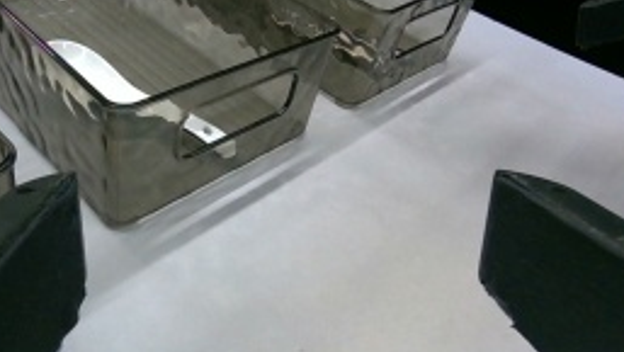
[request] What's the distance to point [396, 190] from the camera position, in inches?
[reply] 13.0
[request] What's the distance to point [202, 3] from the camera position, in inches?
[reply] 14.5
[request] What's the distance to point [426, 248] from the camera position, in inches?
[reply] 11.8
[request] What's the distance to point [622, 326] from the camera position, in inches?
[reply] 2.8
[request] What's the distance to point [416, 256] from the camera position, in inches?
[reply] 11.5
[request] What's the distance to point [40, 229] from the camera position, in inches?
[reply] 2.9
